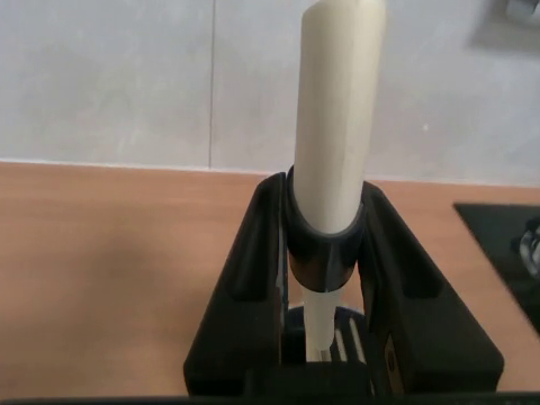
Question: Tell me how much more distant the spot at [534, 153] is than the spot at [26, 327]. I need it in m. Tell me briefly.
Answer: 0.210 m.

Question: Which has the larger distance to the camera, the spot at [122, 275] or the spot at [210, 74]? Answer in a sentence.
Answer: The more distant is the spot at [210, 74].

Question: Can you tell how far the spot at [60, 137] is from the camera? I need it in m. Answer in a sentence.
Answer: It's about 0.676 m away.

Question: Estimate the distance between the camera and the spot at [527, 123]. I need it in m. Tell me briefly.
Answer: Close to 0.605 m.

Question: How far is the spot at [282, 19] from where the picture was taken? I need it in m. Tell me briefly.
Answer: 0.527 m or so.

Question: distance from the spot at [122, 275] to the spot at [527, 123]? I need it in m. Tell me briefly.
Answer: About 0.701 m apart.

